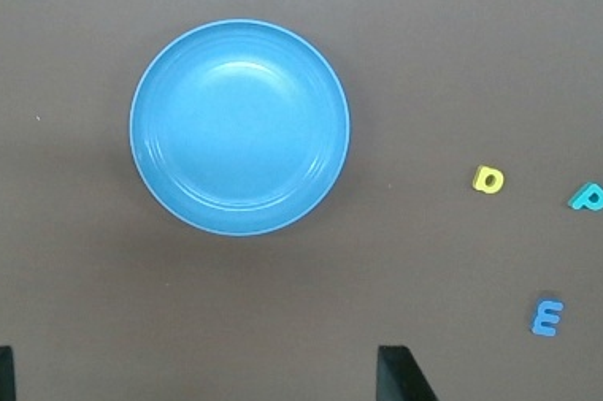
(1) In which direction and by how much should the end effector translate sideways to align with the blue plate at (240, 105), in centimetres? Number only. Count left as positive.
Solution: -1.3
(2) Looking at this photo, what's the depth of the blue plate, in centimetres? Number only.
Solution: 56.7
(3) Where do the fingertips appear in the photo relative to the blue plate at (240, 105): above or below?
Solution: below
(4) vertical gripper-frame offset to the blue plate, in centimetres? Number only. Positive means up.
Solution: 4.7
